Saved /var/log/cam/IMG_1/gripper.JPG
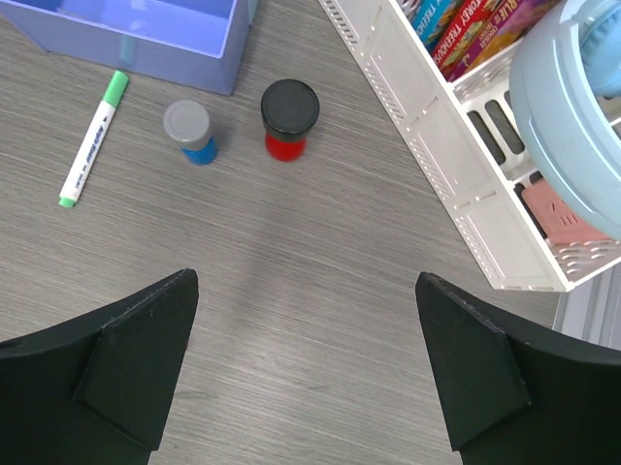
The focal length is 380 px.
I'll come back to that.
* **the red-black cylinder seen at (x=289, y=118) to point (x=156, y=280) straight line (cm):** 17.1
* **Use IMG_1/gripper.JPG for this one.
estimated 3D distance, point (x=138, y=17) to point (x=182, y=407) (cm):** 33.8
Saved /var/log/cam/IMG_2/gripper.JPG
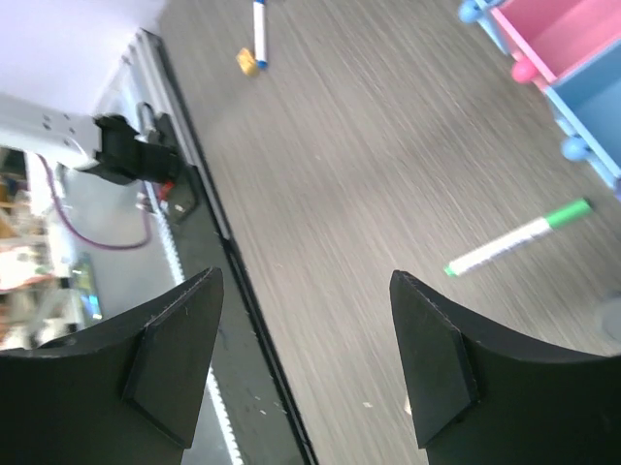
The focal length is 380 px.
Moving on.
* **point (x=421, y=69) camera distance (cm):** 38.5
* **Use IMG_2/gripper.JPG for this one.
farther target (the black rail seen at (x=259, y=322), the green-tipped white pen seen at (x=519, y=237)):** black rail
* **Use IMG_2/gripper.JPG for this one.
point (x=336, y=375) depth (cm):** 43.0
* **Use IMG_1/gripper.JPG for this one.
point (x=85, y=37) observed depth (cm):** 28.7
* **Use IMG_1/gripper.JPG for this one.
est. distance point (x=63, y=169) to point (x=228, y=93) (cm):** 15.3
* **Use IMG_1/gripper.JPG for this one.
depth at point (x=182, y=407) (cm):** 30.3
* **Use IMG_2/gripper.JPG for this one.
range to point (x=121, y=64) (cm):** 77.8
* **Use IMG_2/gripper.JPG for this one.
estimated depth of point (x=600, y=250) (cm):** 29.0
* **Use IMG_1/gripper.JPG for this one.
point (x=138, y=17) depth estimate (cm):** 33.5
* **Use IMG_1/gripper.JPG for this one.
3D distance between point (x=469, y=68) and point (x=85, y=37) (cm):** 30.2
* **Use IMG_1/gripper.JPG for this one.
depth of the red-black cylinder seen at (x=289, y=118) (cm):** 26.4
